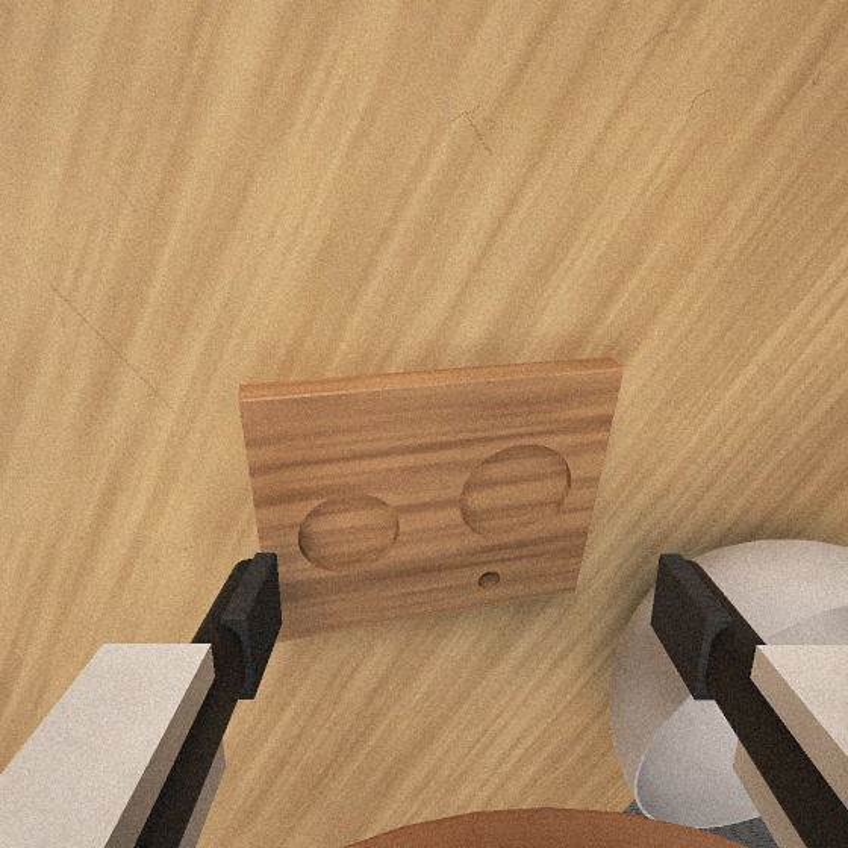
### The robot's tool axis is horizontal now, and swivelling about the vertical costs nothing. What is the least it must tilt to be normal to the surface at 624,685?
Around 18 degrees

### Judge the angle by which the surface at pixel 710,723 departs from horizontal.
Around 55 degrees

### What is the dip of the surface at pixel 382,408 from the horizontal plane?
Around 0 degrees

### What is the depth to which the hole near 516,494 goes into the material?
Around 0.003 m

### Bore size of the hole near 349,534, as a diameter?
Around 0.030 m

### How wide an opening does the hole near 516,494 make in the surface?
Around 0.037 m

